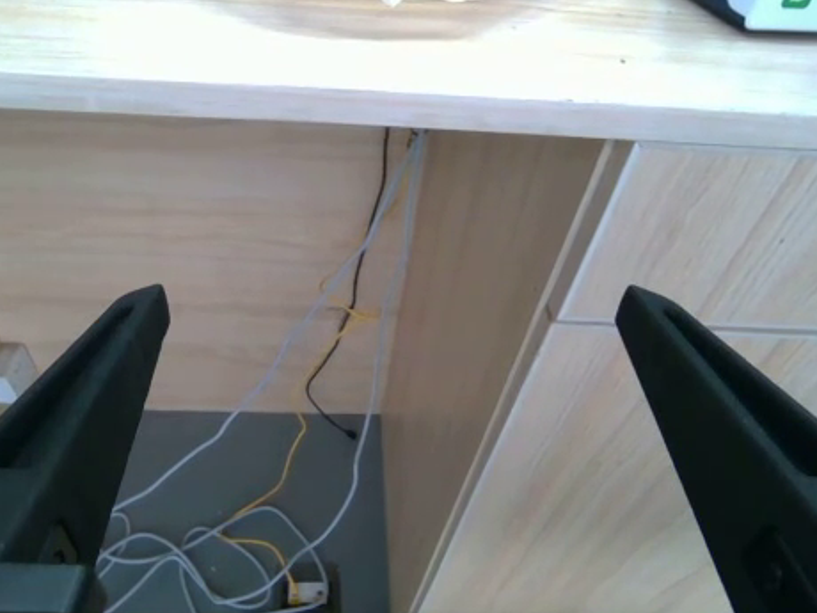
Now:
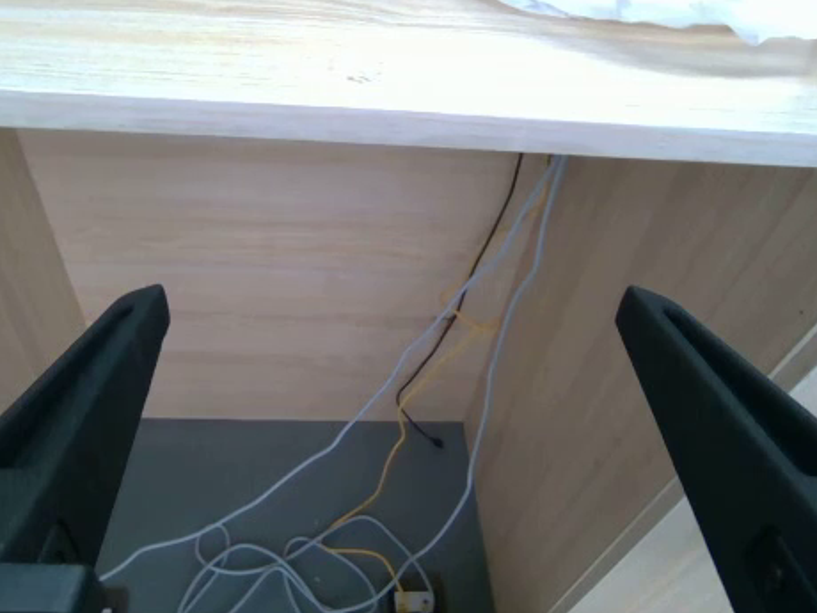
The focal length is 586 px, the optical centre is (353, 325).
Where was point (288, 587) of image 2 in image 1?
[182, 576]
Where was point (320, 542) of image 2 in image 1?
[220, 532]
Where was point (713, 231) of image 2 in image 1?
[493, 210]
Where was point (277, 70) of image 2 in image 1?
out of view
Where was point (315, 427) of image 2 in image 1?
[227, 417]
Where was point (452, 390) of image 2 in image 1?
[361, 381]
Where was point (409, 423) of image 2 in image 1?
[318, 415]
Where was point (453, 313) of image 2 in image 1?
[348, 303]
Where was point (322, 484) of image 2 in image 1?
[228, 474]
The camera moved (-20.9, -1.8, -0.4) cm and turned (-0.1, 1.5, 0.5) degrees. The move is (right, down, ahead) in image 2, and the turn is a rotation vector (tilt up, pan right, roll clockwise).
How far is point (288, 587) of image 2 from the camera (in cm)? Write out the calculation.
In image 1: (182, 576)
Lens distortion: small
Corrected for the turn = (182, 576) rotated by (0.1, -1.5, -0.5) degrees = (168, 578)
Disparity in x = 168 - 288 = -120 px
Pixels from centre = 168 - 353 = -185 px
Depth = (focal length * move right - pixels from centre * move ahead) / disparity = (586 * (-20.9) - (-185) * (-0.4)) / (-120) = (-12247.4 - 74) / (-120) = -12321.4 / (-120) = 102.7 cm
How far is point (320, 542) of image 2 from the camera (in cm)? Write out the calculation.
In image 1: (220, 532)
Lens distortion: small
Corrected for the turn = (220, 532) rotated by (0.1, -1.5, -0.5) degrees = (206, 533)
Disparity in x = 206 - 320 = -114 px
Pixels from centre = 206 - 353 = -147 px
Depth = (focal length * move right - pixels from centre * move ahead) / disparity = (586 * (-20.9) - (-147) * (-0.4)) / (-114) = (-12247.4 - 58.8) / (-114) = -12306.2 / (-114) = 107.9 cm
